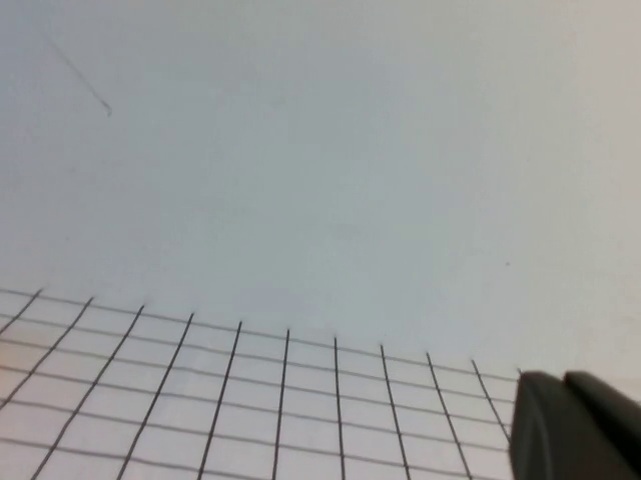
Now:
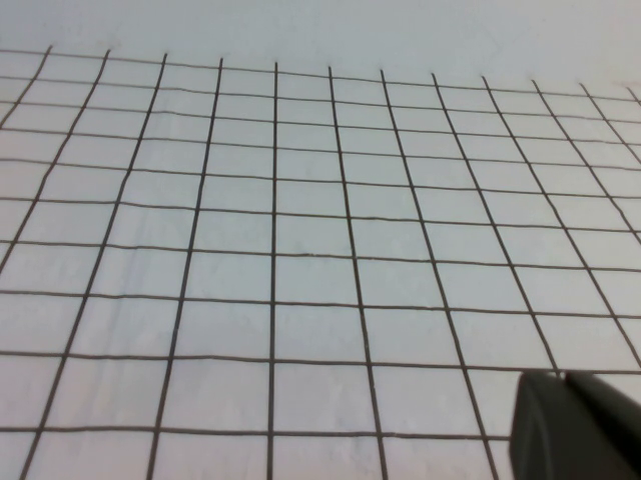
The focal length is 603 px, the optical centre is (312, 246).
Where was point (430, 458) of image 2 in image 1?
out of view
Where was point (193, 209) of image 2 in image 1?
[197, 471]
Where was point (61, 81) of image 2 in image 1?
[96, 331]
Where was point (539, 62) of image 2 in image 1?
[523, 353]
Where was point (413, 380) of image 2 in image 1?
out of view
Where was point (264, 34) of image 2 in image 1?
[281, 305]
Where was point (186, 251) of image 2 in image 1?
out of view
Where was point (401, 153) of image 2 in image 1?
[396, 430]
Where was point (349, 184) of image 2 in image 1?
[346, 458]
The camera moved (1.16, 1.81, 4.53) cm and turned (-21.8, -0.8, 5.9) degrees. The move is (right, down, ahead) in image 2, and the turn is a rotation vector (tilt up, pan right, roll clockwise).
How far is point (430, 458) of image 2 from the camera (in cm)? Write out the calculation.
Match in image 1: out of view, so can't triangulate
Depth ≈ 25.9 cm
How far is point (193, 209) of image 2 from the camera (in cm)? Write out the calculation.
Match in image 1: (197, 471)
Lens distortion: small
Corrected for the turn = (197, 471) rotated by (21.8, 0.8, -5.9) degrees = (224, 241)
Shift in y = 241 - 209 = 32 px
Pixels from centre = 241 - 246 = -5 px
Depth = (focal length · move down - pixels from centre · move ahead) / shift = (603 · 1.81 - (-5) · 4.53) / 32 = (1091.43 - (-22.65)) / 32 = 1114.08 / 32 = 34.8 cm
